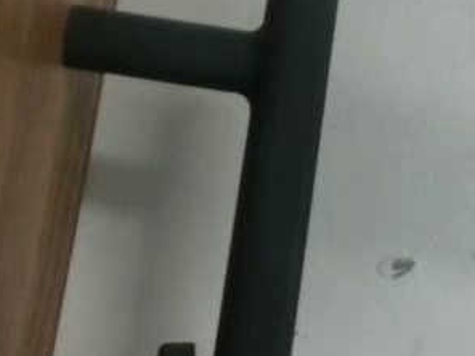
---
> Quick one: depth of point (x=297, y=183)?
19.5 cm
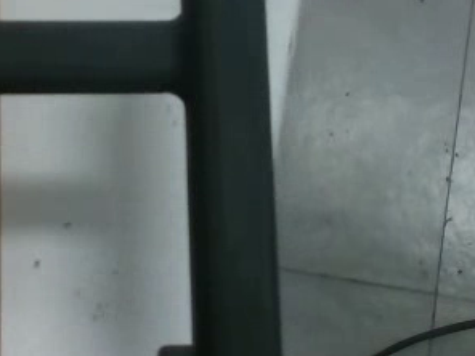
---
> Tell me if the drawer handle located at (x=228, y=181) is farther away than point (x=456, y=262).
Nope
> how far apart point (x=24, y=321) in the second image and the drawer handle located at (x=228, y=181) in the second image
12.3 cm
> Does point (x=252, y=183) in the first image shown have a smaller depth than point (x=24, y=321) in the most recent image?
Yep
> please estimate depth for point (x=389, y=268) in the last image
81.5 cm
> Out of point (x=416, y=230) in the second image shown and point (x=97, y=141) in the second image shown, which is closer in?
Point (x=97, y=141) in the second image shown
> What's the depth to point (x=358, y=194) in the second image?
82.4 cm
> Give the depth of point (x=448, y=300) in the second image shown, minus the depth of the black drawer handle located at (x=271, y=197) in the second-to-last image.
61.6 cm
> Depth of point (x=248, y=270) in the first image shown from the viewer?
19.2 cm
